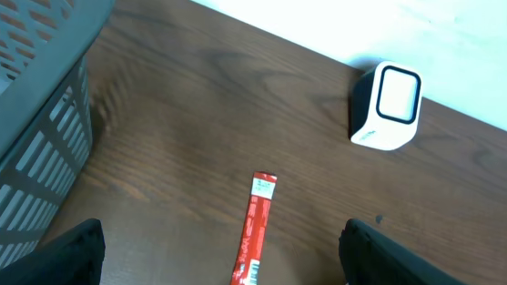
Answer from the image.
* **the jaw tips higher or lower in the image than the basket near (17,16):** lower
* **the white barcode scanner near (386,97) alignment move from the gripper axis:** 25.3 cm right / 8.4 cm down
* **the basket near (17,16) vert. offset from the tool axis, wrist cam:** 4.9 cm up
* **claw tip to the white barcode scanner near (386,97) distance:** 44.7 cm
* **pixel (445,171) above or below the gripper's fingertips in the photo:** above
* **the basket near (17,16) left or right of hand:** left
